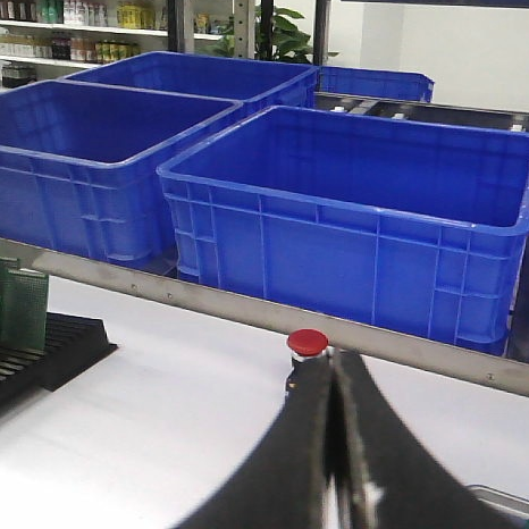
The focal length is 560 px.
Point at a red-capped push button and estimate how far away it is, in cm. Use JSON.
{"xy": [309, 342], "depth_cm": 52.1}
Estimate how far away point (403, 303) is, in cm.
61.6
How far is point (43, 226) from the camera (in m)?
0.782
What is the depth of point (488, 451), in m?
0.508
